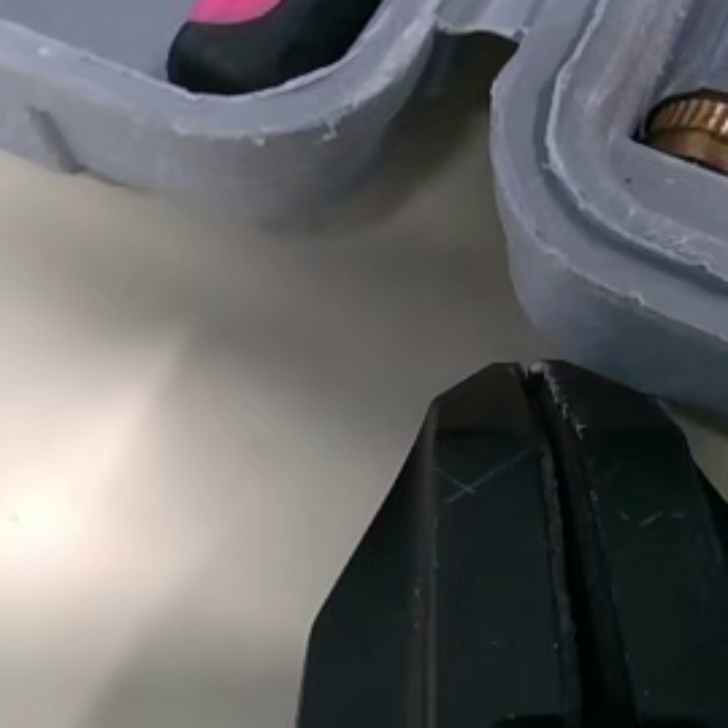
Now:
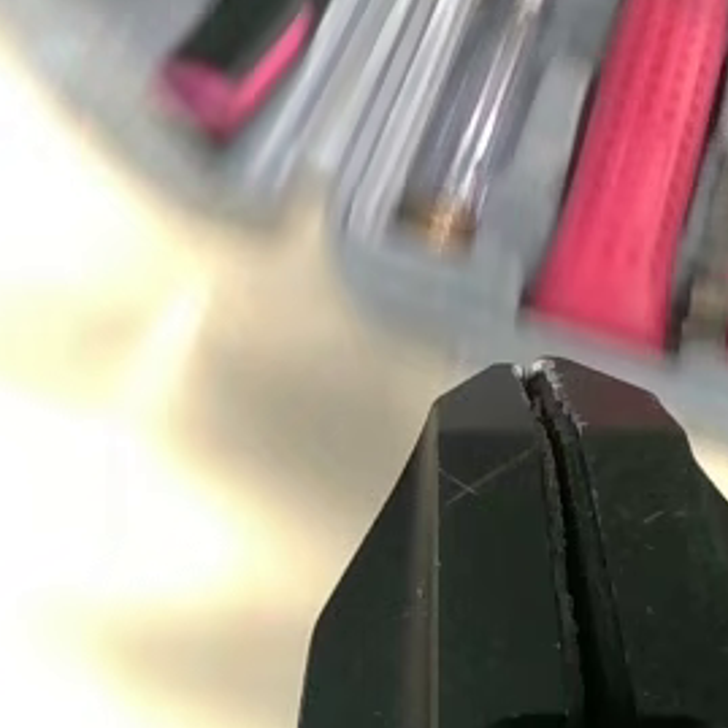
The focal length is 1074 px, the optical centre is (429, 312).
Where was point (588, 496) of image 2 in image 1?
on the gripper
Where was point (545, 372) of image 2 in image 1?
on the gripper
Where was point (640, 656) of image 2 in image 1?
on the gripper
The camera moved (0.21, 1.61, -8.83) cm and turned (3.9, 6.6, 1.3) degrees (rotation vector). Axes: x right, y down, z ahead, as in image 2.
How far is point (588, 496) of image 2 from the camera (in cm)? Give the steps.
Same point in image 1: it moves with the camera, so can't triangulate
Depth by eye ≈ 7.1 cm
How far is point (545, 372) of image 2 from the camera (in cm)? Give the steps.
Same point in image 1: it moves with the camera, so can't triangulate
Depth by eye ≈ 9.2 cm
